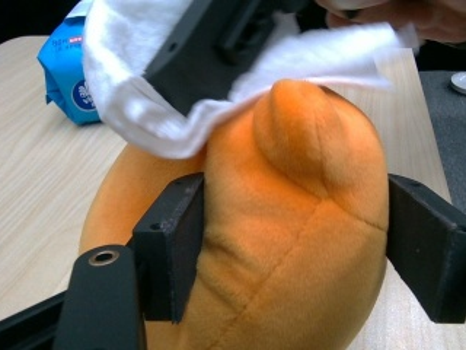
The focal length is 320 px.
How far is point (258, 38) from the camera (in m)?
0.09
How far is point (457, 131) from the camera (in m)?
1.21
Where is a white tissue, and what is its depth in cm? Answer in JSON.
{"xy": [325, 56], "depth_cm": 10.3}
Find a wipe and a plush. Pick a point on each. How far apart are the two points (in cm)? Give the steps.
Wipe: pixel (60, 56), depth ~ 26.3 cm
Plush: pixel (289, 161), depth ~ 7.8 cm
Offset in the image plane ~ 20.2 cm
Depth offset = 26.3 - 7.8 = 18.5 cm
Straight-line distance = sqrt(offset in the image plane**2 + depth offset**2) = sqrt(20.2**2 + 18.5**2) = 27.4 cm
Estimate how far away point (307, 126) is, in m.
0.07
